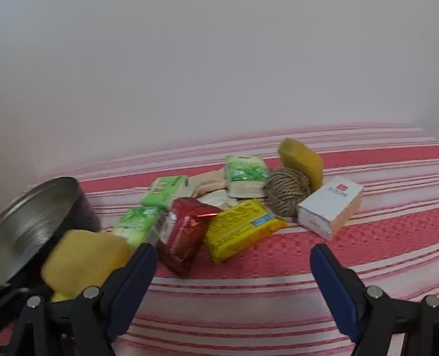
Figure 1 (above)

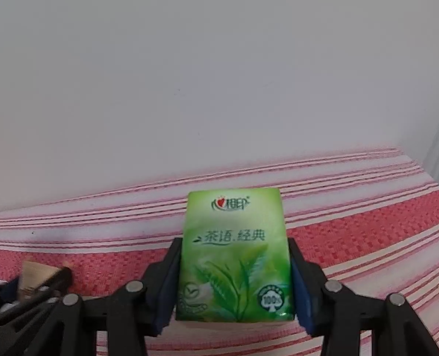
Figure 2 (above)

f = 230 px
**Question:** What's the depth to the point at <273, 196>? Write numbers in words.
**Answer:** eleven centimetres

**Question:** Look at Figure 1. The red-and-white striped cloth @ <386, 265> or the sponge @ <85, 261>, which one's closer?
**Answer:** the sponge

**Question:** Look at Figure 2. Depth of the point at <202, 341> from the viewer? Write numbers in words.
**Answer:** thirteen centimetres

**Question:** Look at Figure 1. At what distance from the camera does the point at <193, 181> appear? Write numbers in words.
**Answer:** thirty-four centimetres

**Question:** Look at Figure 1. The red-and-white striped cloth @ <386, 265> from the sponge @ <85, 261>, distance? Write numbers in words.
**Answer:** twenty-six centimetres

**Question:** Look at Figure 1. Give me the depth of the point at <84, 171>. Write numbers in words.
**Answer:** fifty-four centimetres

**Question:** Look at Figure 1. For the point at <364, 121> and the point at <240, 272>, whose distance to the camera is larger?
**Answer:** the point at <364, 121>

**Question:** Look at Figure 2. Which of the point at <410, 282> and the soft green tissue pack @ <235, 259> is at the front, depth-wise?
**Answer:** the soft green tissue pack @ <235, 259>

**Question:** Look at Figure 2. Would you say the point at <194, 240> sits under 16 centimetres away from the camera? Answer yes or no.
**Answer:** yes

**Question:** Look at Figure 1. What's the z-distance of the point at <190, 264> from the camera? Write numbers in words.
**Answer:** twenty-three centimetres

